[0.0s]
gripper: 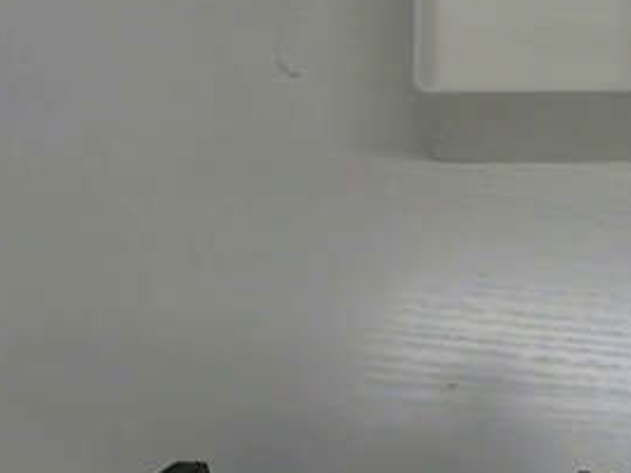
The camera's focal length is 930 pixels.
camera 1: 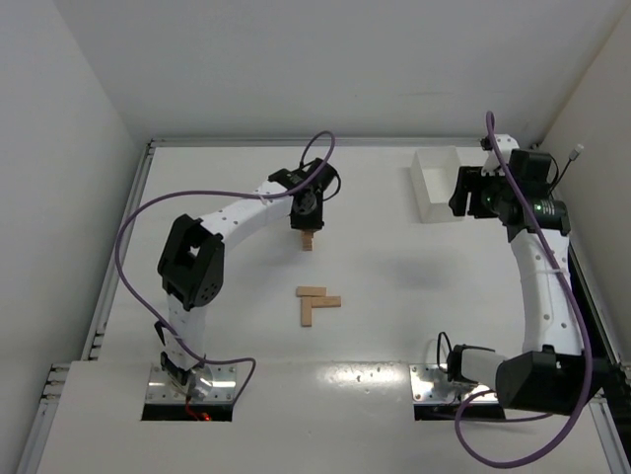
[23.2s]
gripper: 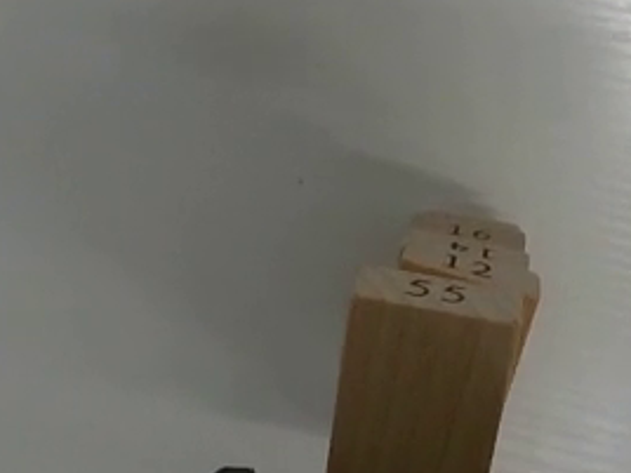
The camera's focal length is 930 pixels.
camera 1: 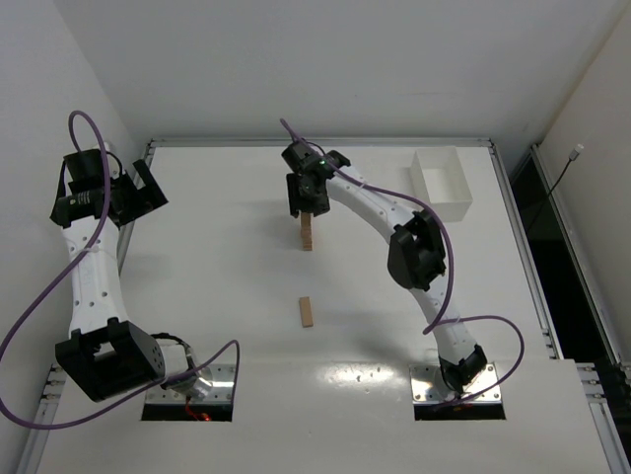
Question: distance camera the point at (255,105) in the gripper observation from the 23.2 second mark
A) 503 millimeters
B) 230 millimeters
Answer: B

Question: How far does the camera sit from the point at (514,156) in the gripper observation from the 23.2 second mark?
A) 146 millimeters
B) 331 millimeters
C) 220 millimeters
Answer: C

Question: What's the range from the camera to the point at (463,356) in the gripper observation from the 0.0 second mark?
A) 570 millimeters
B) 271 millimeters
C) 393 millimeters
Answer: C

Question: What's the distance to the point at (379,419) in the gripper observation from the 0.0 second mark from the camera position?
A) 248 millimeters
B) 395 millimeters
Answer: B

